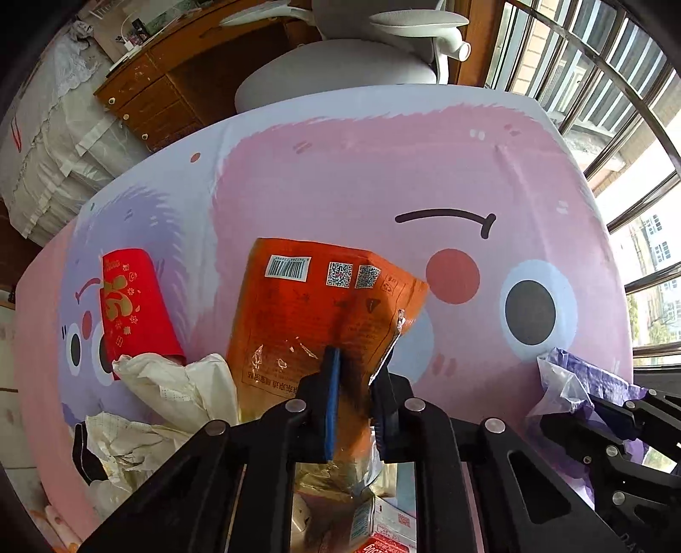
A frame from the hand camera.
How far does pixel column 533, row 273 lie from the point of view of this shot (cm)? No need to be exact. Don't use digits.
thirteen centimetres
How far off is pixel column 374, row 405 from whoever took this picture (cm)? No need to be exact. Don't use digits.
nine centimetres
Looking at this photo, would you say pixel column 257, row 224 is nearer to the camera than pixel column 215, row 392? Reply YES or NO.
NO
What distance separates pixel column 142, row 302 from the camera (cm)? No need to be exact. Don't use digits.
fourteen centimetres
